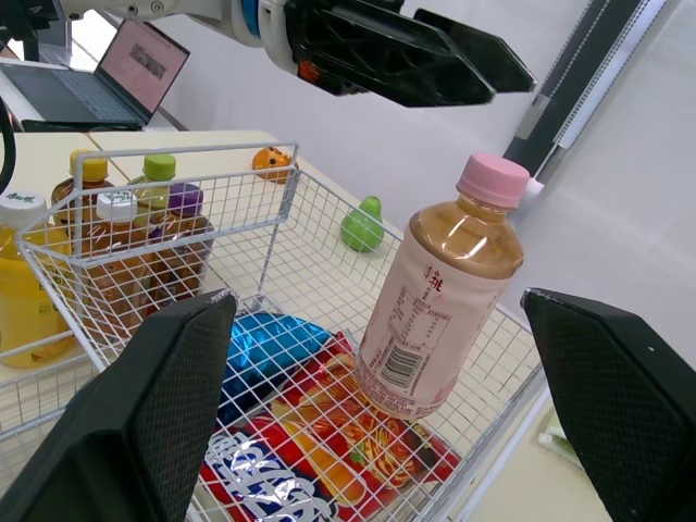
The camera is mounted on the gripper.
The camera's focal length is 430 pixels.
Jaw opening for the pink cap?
28 millimeters.
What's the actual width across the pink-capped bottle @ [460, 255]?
54 millimeters.
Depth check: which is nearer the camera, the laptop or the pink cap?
The pink cap.
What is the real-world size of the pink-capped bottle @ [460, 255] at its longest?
149 millimeters.
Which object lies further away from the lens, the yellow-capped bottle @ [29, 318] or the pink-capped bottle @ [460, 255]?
The yellow-capped bottle.
